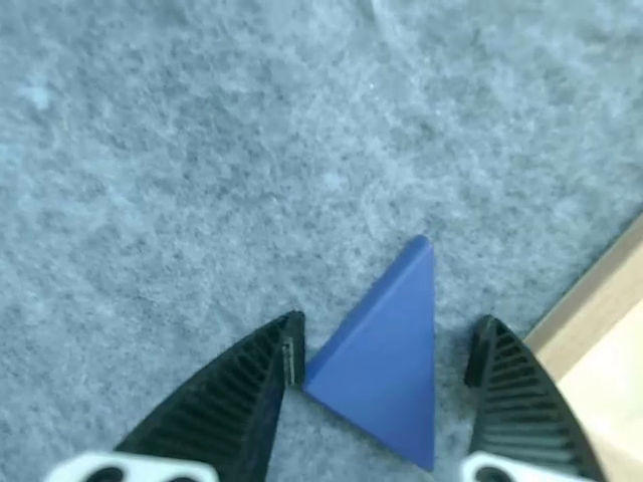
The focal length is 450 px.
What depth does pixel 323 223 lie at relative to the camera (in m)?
0.12

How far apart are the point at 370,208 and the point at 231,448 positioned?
0.204 ft

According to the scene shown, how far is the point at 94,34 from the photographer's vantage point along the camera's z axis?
0.11 m

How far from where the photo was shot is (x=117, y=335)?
13.0cm

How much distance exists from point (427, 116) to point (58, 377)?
12.8 cm

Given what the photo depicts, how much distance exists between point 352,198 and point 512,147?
4.0 centimetres

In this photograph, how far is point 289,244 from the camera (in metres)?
0.12

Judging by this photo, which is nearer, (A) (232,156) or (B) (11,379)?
(A) (232,156)

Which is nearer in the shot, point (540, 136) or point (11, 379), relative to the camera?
point (540, 136)

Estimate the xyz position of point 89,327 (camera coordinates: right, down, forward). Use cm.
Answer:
(-7.0, 2.5, 13.0)

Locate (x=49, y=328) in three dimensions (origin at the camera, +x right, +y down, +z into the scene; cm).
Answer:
(-8.2, 2.5, 13.2)

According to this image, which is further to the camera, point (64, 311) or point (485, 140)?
point (64, 311)

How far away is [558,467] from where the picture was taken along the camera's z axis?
77 millimetres

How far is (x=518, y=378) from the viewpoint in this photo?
0.314 ft

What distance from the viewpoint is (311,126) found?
11.0cm

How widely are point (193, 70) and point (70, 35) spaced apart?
31mm

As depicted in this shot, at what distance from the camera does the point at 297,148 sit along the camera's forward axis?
0.366 ft
